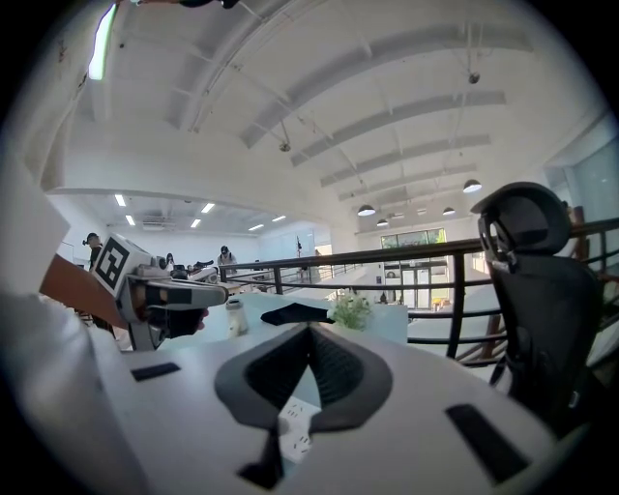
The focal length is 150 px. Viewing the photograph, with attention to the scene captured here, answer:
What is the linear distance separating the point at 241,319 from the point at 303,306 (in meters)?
0.317

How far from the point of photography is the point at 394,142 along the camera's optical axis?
3.043m

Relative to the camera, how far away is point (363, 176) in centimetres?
441.9

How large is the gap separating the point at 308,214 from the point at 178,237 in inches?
181.57

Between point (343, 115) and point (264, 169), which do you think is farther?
point (264, 169)

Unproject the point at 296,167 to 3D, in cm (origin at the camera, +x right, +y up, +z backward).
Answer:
(-43.1, 231.1, -385.1)

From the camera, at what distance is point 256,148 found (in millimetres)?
2849

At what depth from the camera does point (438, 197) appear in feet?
15.086

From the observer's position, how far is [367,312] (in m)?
0.508

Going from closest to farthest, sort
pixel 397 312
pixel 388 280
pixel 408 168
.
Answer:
pixel 397 312 → pixel 408 168 → pixel 388 280

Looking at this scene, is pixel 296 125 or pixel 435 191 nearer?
pixel 296 125

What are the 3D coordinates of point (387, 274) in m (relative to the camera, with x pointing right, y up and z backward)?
(3.702, -1.247, -6.631)

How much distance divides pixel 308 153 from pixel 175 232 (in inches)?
199.53

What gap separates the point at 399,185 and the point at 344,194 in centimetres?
207.9

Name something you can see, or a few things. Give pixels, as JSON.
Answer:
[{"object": "strip", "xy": [296, 427]}]

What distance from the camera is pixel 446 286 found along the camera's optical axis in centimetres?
62.7

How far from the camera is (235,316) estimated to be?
47.5 centimetres

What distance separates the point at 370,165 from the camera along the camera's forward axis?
390.3 centimetres
